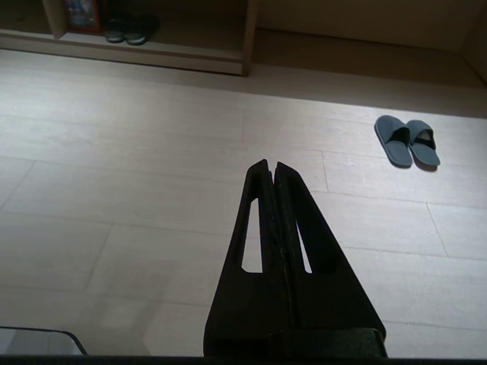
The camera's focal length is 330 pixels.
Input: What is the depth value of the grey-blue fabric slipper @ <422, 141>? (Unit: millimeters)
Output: 1201 mm.
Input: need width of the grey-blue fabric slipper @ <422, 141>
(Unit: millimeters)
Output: About 92 mm.
